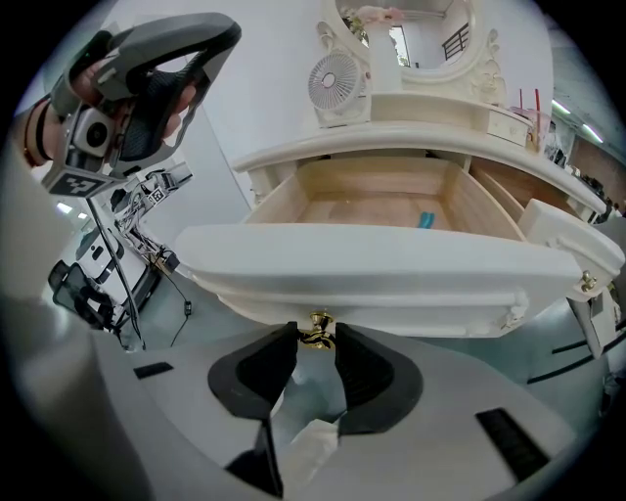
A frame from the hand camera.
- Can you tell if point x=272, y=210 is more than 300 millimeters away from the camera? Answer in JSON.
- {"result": false}
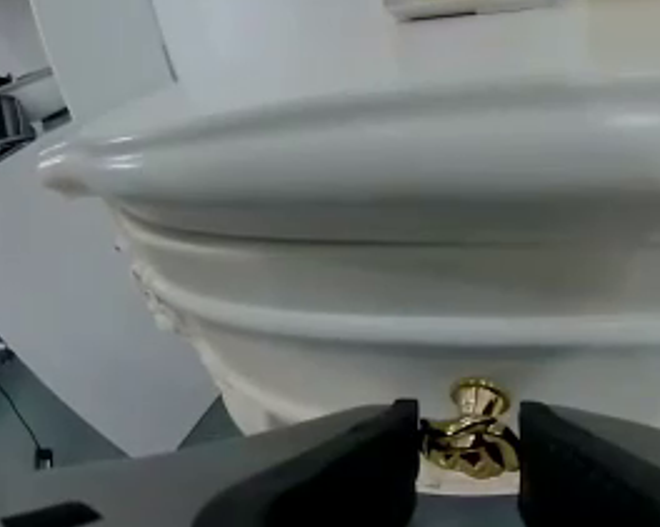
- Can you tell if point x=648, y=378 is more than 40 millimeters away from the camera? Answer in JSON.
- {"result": true}
